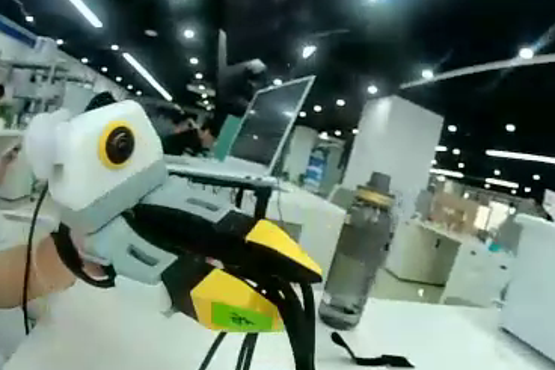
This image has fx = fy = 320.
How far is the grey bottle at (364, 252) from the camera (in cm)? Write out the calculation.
True span ≈ 7.6 cm
Edge pixels: (336, 243), (383, 259)
Span in pixels = √((383 − 336)² + (259 − 243)²) = 50 px
Distance = focal length × true span ÷ span in pixels = 320 × 7.6 ÷ 50 = 48.6 cm
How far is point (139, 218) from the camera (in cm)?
18.4
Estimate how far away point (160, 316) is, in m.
0.366
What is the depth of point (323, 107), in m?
5.343
